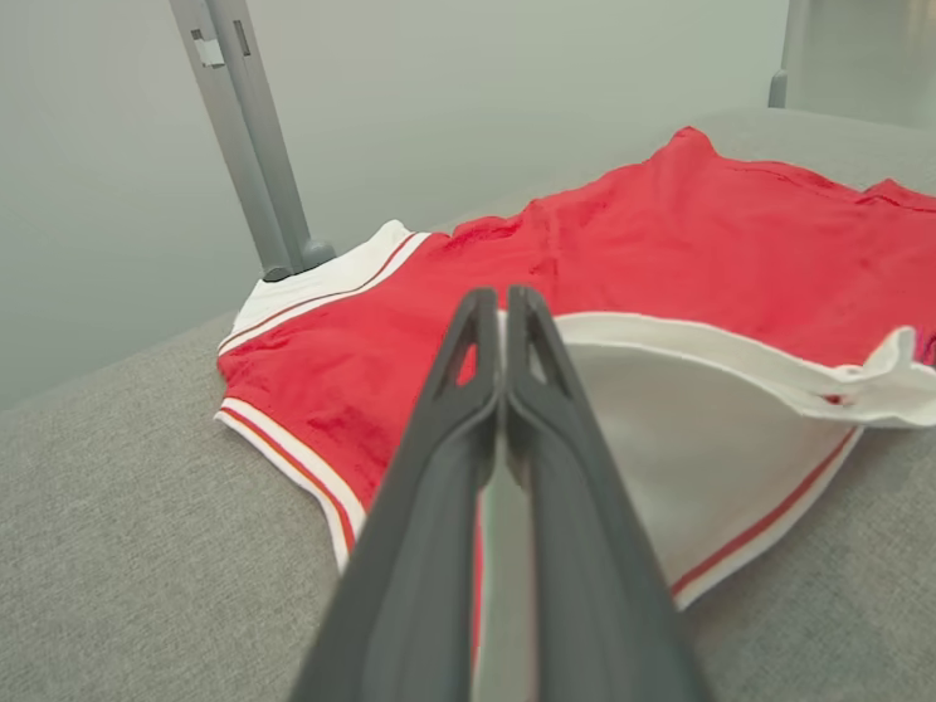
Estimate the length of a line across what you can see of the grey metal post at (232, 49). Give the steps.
Actual span ≈ 6.9 cm
Endpoints: (190, 63), (256, 42)
Span in pixels = √((256 − 190)² + (63 − 42)²) = 69 px
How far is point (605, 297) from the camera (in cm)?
34.8
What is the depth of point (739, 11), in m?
1.043
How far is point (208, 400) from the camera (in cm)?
32.1
